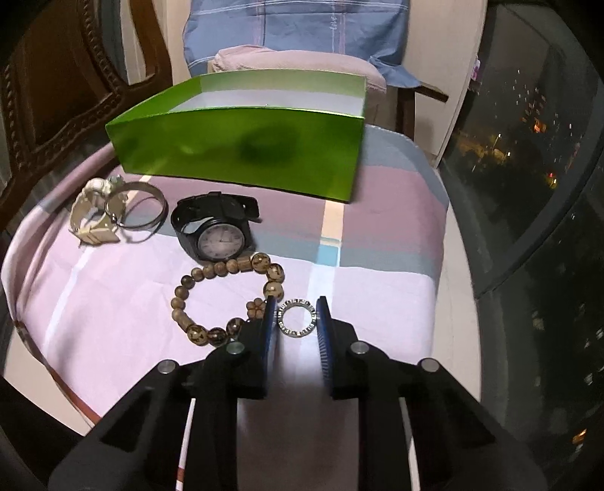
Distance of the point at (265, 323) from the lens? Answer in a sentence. From where the picture was taken, the point at (265, 323) is about 96 millimetres away.
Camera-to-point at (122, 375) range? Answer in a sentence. Seen from the camera, the point at (122, 375) lies at a depth of 93 millimetres.
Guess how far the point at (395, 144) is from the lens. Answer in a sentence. Looking through the camera, the point at (395, 144) is about 254 millimetres away.
